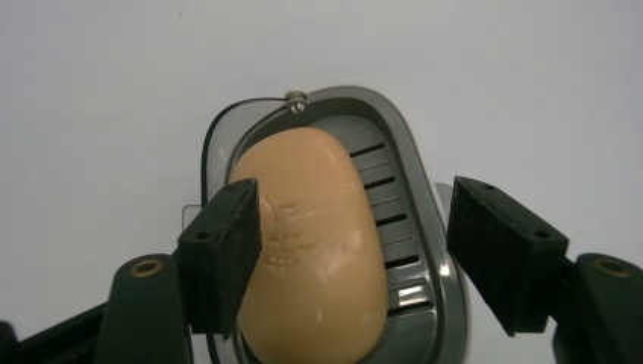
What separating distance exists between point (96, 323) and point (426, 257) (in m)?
0.105

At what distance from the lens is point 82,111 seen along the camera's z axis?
192mm

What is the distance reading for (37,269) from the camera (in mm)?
153

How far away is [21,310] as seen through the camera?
5.71 inches

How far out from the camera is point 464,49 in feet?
0.788

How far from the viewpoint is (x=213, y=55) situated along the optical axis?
219 millimetres

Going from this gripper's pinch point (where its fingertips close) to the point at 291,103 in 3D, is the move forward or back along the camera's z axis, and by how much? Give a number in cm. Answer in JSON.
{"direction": "forward", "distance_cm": 3.6}

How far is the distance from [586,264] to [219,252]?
0.072 m

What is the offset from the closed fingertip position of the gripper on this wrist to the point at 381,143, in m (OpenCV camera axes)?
(0.017, -0.025, 0.035)

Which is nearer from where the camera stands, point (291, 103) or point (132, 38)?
point (291, 103)

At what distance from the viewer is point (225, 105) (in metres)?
0.202

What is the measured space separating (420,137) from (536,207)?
7.6 cm

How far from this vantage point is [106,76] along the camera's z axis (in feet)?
0.674

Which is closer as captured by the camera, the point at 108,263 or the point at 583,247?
the point at 108,263

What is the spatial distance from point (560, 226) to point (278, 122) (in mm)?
164

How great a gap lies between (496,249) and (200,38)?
0.225m

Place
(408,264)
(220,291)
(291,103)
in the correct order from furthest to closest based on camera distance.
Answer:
(291,103)
(408,264)
(220,291)

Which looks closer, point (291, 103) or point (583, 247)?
point (291, 103)

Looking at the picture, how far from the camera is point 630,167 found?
0.203 m

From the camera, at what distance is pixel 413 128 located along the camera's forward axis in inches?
8.03

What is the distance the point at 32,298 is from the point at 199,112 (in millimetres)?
121

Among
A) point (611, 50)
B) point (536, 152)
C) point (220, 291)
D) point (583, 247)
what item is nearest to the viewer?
point (220, 291)

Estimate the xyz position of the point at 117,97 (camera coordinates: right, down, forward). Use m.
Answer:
(-0.124, -0.051, 0.199)

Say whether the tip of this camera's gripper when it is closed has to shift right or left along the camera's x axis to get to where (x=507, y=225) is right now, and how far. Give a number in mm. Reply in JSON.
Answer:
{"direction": "right", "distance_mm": 31}

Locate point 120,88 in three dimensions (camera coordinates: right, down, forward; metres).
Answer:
(-0.124, -0.058, 0.202)

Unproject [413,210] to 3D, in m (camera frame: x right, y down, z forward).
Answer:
(0.037, 0.011, 0.134)

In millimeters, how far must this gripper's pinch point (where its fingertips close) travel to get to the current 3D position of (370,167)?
37
